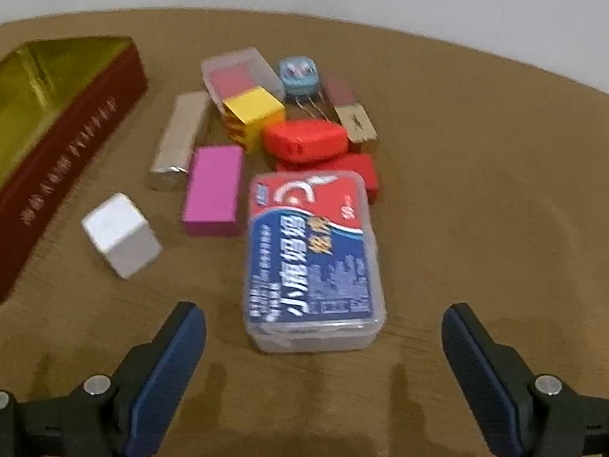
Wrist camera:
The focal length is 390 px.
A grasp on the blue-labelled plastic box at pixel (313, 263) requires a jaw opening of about 6.3cm.
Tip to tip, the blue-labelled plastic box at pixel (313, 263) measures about 9.6cm.
